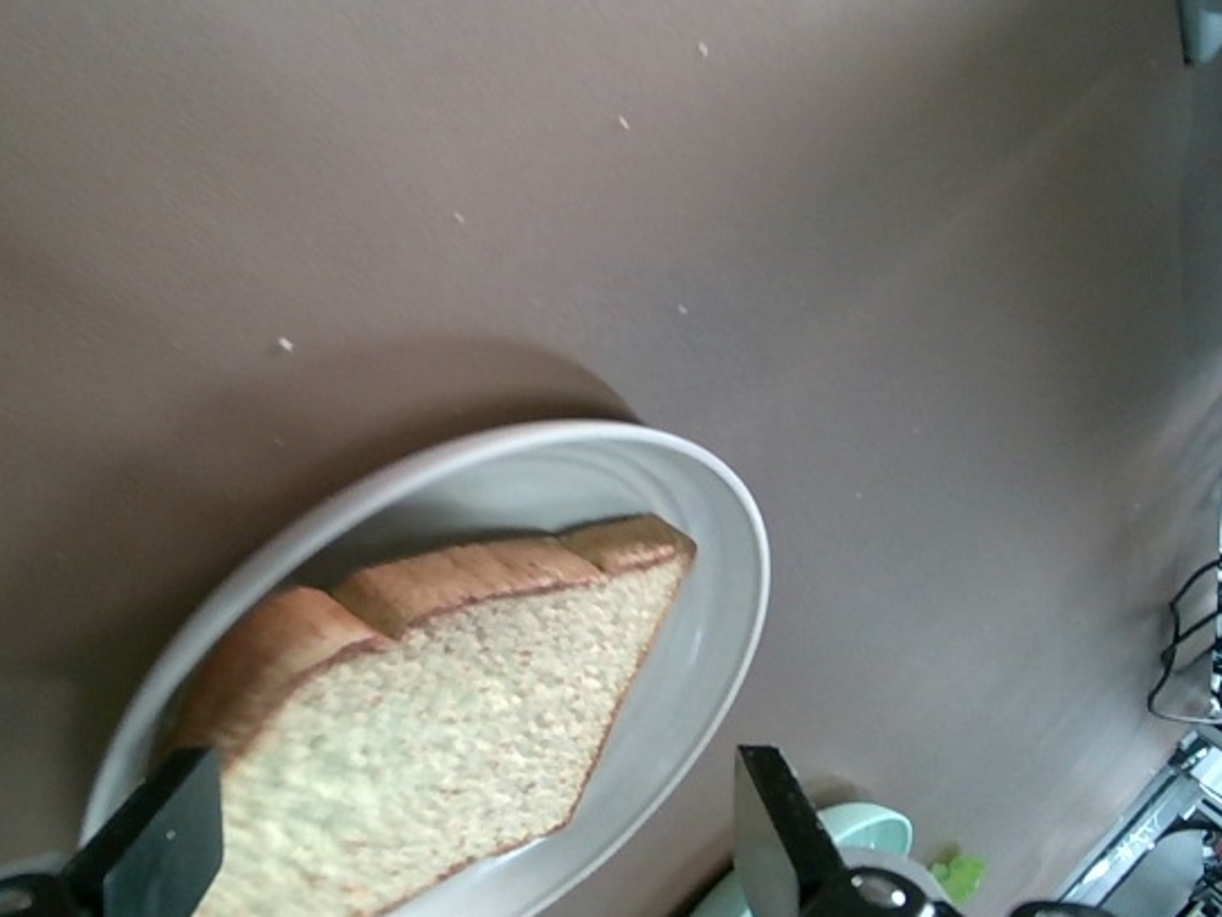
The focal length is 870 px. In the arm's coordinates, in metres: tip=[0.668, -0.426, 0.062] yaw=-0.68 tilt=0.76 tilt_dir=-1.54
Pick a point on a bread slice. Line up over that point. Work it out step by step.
Bread slice: at (409, 727)
Spot straight below the gripper: (399, 638)
Gap right in the image ≈ -0.002 m
Gap up in the image ≈ -0.031 m
Image right, in the arm's axes = (cos(yaw), sin(yaw)) = (cos(-0.68), sin(-0.68)) = (0.778, -0.629)
Image up, in the arm's axes = (-sin(yaw), cos(yaw)) = (0.629, 0.778)
Move = gap right × image right + gap up × image up = -0.002 × (0.778, -0.629) + (-0.031) × (0.629, 0.778) = (-0.021, -0.023) m
Goal = tip + move = (0.668, -0.426) + (-0.021, -0.023) = (0.647, -0.449) m
Length of the move = √((-0.021)² + (-0.023)²) = 0.031 m
Lined up before the move (within 0.02 m)? 0.031 ≥ 0.02, so no
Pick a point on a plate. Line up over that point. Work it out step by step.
Plate: at (551, 475)
Spot straight below the gripper: (399, 638)
Gap right in the image ≈ 0.050 m
Gap up in the image ≈ 0.011 m
Image right, in the arm's axes = (cos(yaw), sin(yaw)) = (cos(-0.68), sin(-0.68)) = (0.778, -0.629)
Image up, in the arm's axes = (-sin(yaw), cos(yaw)) = (0.629, 0.778)
Move = gap right × image right + gap up × image up = 0.050 × (0.778, -0.629) + 0.011 × (0.629, 0.778) = (0.046, -0.023) m
Goal = tip + move = (0.668, -0.426) + (0.046, -0.023) = (0.714, -0.449) m
Length of the move = √(0.046² + (-0.023)²) = 0.051 m
Lined up before the move (within 0.02 m)? 0.051 ≥ 0.02, so no
